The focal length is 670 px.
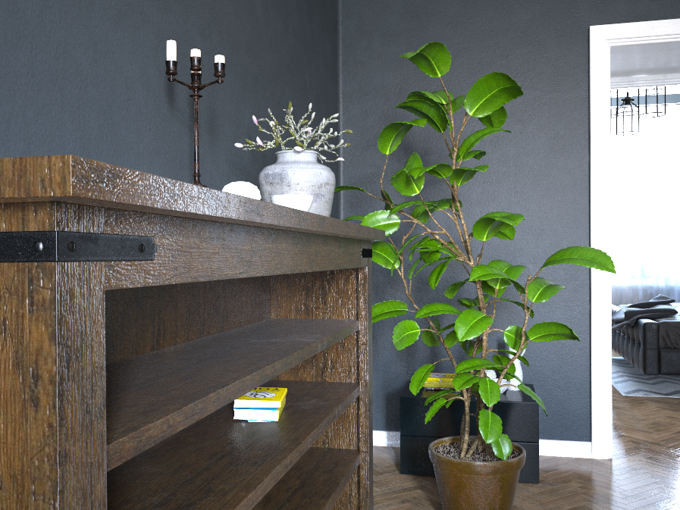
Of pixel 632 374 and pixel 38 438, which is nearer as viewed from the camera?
pixel 38 438

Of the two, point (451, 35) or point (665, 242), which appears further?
point (665, 242)

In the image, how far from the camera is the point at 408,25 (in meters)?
3.81

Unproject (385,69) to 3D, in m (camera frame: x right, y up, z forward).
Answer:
(0.26, 1.05, 3.83)

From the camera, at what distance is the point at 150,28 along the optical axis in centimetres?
173

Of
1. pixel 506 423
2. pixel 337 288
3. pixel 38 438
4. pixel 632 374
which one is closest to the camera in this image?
pixel 38 438

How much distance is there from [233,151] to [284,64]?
0.76 metres

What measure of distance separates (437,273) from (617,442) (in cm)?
203

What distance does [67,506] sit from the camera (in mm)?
680

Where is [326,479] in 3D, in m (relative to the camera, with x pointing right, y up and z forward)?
(-0.04, -0.71, 2.12)

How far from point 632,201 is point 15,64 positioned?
25.1 ft

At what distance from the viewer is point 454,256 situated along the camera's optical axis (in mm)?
2628

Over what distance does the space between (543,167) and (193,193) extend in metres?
3.08

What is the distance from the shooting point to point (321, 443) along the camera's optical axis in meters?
2.47

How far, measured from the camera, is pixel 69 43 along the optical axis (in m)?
1.39

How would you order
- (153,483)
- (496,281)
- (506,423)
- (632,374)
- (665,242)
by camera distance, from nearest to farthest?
(153,483) → (496,281) → (506,423) → (632,374) → (665,242)

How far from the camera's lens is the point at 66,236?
2.23 ft

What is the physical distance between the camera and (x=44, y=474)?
0.67m

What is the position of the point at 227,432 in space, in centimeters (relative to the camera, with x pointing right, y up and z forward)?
(-30, -47, 176)

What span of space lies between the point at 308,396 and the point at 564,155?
2.17 meters

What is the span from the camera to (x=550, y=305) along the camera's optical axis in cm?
364

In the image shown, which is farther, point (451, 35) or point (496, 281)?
point (451, 35)

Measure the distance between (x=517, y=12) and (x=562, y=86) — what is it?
47 cm
